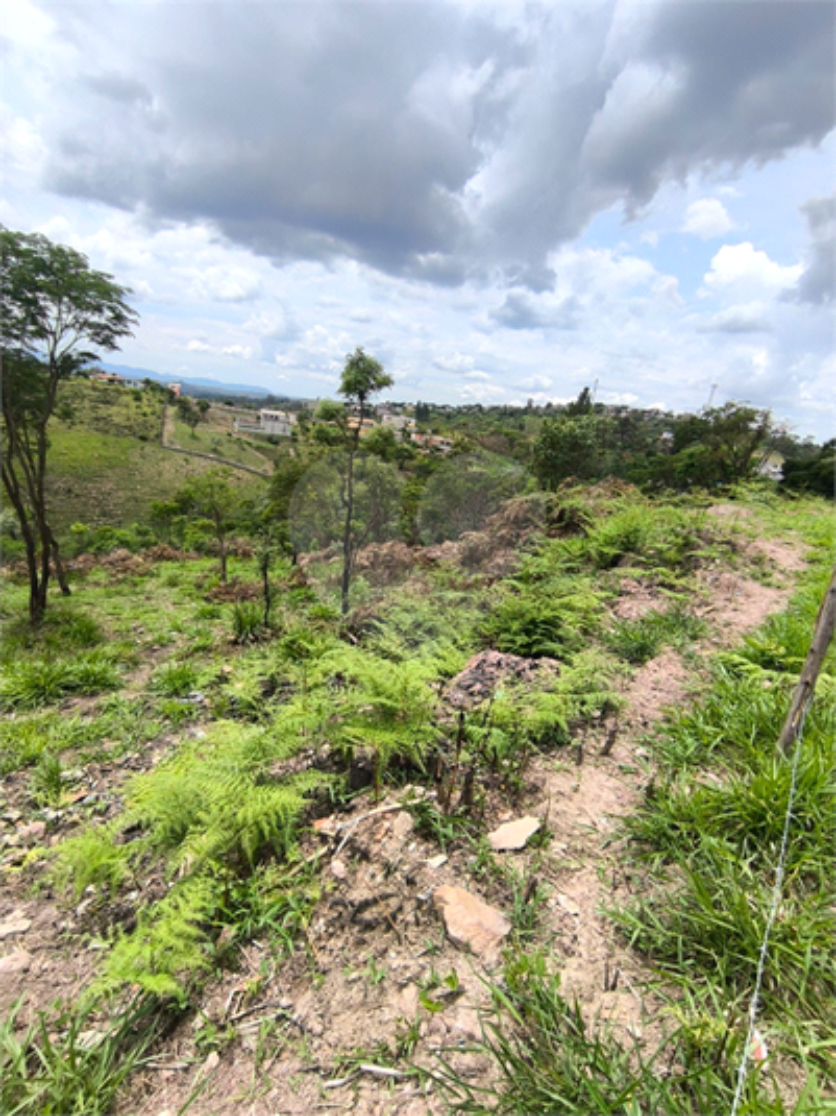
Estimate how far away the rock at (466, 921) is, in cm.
172.8
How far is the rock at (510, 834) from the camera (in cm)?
210.6
